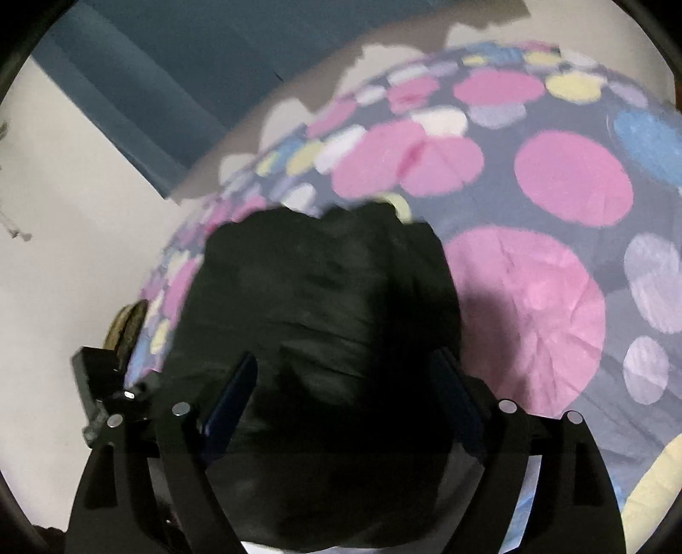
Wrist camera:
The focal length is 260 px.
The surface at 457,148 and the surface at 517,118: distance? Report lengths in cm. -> About 10.0 centimetres.
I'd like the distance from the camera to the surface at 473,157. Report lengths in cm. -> About 23.4 centimetres.
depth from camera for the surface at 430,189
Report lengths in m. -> About 0.251 metres.
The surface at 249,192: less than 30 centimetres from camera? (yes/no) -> No.
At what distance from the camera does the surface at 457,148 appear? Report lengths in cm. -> About 25.5 centimetres.
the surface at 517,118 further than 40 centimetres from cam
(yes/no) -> No.
